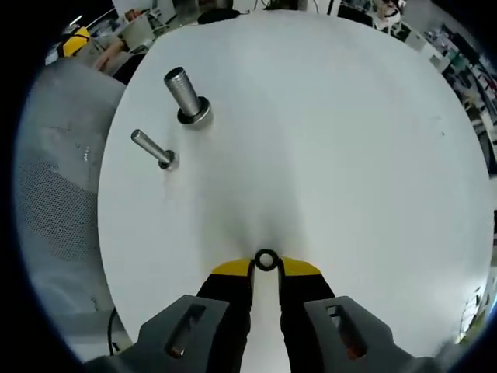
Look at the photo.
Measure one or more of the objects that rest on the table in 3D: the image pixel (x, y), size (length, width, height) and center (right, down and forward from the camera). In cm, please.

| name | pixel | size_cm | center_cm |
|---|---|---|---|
| metal bolt | [167, 158] | [1.7, 1.2, 6.0] | [-7.7, -2.8, 12.2] |

